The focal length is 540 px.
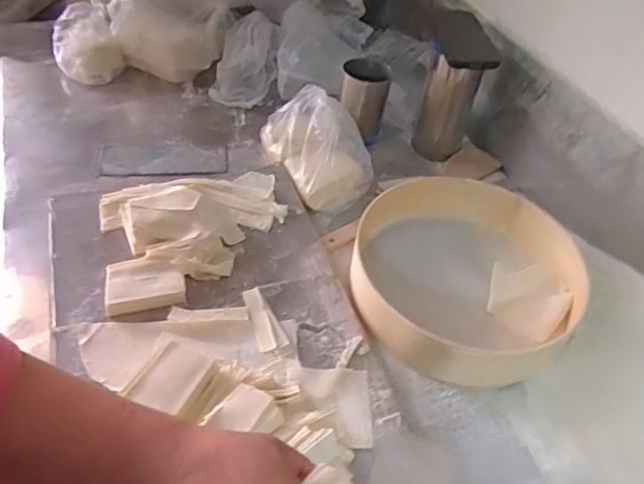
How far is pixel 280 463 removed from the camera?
1.124 feet

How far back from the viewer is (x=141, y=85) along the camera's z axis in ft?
3.35

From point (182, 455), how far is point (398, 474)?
287 mm

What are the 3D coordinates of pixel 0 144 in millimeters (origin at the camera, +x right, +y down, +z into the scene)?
(-529, -160, 886)

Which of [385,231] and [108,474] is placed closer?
[108,474]

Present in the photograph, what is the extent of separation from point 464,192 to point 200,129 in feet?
1.53

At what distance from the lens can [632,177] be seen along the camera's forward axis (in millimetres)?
728

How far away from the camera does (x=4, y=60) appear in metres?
0.98

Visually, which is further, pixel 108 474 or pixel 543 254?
pixel 543 254

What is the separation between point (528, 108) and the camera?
0.88 meters

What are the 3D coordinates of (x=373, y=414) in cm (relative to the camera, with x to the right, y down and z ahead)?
(5.6, 18.8, 58.8)

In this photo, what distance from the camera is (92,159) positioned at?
0.84 metres

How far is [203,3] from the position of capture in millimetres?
1045

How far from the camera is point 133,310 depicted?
25.39 inches

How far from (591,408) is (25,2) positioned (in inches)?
42.90

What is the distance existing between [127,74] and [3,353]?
31.76 inches

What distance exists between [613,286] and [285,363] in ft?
1.46

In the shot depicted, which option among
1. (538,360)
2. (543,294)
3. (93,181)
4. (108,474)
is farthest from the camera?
(93,181)

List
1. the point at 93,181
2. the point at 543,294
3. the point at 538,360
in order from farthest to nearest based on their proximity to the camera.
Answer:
1. the point at 93,181
2. the point at 543,294
3. the point at 538,360

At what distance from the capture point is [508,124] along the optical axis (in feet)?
3.04

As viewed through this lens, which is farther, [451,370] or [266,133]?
[266,133]

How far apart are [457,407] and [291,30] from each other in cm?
77.5

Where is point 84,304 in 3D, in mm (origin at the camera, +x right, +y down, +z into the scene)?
(-285, 75, 648)
